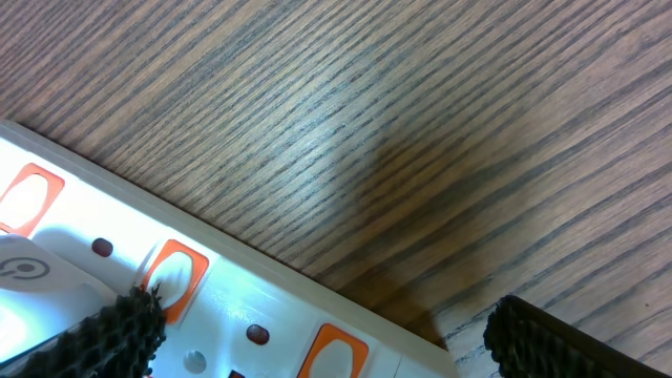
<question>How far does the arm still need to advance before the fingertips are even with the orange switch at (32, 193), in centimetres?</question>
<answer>Around 2.2 centimetres forward.</answer>
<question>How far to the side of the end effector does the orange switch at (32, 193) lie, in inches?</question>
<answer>That's 3.7 inches left.</answer>
